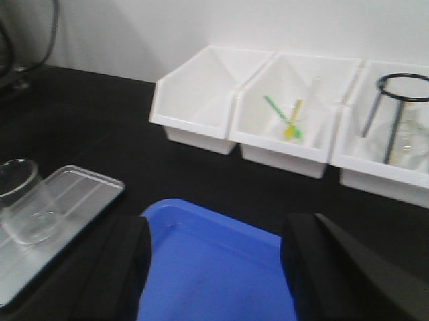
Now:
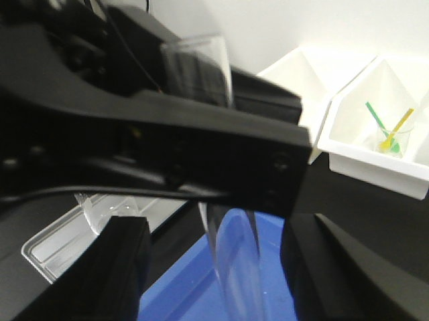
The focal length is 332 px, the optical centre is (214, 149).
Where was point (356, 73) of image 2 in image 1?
[259, 69]
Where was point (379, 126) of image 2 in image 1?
[279, 116]
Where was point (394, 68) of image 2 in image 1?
[293, 62]
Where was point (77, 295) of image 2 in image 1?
on the gripper
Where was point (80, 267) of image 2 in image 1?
on the gripper
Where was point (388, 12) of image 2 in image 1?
[282, 11]
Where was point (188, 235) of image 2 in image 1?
hidden
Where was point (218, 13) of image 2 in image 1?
[128, 13]
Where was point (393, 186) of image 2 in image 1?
[295, 169]
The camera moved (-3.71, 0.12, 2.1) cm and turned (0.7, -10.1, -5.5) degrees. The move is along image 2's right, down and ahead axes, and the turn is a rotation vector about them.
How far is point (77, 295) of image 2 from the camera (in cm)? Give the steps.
Same point in image 1: it moves with the camera, so can't triangulate
Estimated depth: about 7.4 cm
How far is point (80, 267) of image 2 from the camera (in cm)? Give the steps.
Same point in image 1: it moves with the camera, so can't triangulate
Estimated depth: about 8.4 cm
